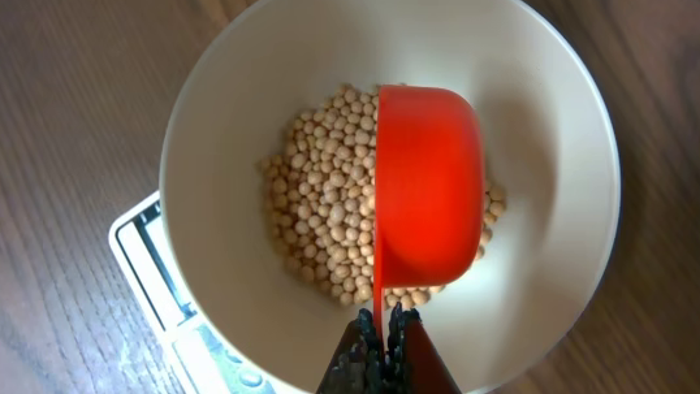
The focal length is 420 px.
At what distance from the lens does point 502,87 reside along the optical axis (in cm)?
18.6

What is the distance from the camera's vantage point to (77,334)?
259 millimetres

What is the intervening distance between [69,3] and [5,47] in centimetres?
5.1

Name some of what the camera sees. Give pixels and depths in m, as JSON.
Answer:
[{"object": "beans", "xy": [322, 195], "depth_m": 0.214}, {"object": "scoop", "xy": [430, 181], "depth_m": 0.103}]

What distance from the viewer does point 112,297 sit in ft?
0.85

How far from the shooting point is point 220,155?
18.7 centimetres

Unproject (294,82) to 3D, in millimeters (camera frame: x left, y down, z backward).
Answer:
(27, -56, -208)

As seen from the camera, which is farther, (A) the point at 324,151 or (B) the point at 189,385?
(B) the point at 189,385

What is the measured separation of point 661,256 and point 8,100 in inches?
16.50

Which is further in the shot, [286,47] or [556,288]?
[286,47]

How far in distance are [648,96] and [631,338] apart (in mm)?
145

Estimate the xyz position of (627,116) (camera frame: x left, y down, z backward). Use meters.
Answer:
(-0.170, -0.049, -0.248)

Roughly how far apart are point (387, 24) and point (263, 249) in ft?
0.39

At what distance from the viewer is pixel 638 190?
0.790ft

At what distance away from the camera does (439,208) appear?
4.06 inches

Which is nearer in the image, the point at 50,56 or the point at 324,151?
the point at 324,151

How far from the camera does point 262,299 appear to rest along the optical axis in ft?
0.59

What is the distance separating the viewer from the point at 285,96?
0.21 m
